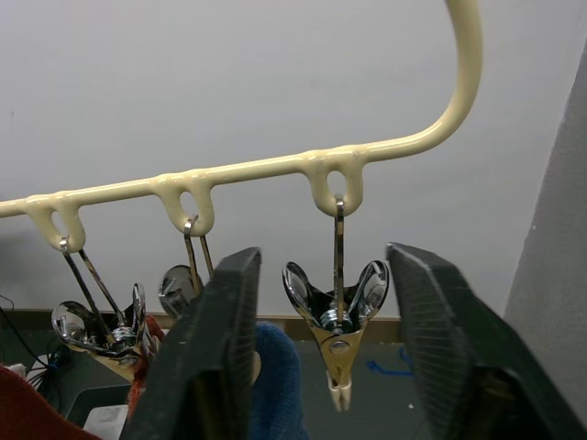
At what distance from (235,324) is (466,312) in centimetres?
4.4

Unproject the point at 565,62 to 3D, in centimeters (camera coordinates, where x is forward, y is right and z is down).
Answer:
(59.2, 45.2, -26.0)

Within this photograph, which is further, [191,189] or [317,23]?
[317,23]

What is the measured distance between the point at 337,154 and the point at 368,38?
21.60 inches

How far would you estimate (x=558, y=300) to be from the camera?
71.1 cm

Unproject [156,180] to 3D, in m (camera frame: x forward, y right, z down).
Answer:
(0.138, -0.053, -0.015)

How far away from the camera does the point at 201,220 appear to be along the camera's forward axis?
14.3 cm

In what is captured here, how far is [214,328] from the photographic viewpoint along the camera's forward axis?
2.58 inches

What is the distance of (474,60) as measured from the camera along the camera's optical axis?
10.3 cm

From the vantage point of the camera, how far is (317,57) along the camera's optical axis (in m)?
0.615

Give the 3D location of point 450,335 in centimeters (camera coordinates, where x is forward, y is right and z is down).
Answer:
(6.7, 2.9, 2.2)

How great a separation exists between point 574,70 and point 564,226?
0.280 m

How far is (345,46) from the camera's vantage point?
23.64 inches

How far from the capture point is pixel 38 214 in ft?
0.497

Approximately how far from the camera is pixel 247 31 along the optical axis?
0.604m

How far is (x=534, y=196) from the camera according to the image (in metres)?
0.717

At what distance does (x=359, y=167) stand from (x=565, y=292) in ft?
2.534

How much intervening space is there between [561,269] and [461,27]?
774mm

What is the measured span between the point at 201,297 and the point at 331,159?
7.2 centimetres
